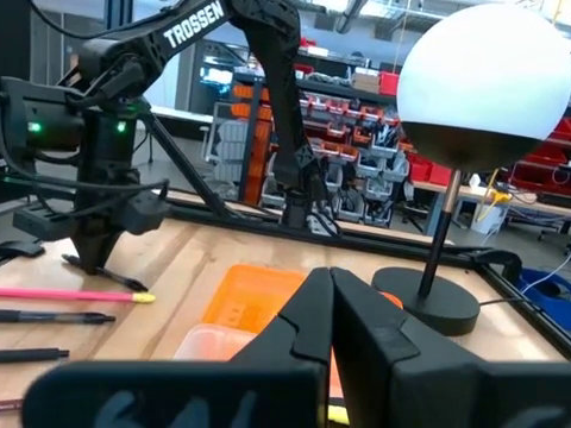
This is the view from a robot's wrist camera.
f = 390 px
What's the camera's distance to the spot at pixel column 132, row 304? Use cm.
I'd say 42.9cm.
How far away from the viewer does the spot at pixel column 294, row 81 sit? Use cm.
60.8cm from the camera.
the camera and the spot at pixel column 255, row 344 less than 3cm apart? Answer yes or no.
no
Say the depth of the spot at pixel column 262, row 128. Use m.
2.418m, roughly.
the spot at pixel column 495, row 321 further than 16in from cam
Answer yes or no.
yes
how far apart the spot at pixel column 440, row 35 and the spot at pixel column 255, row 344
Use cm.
Roughly 44.9cm.
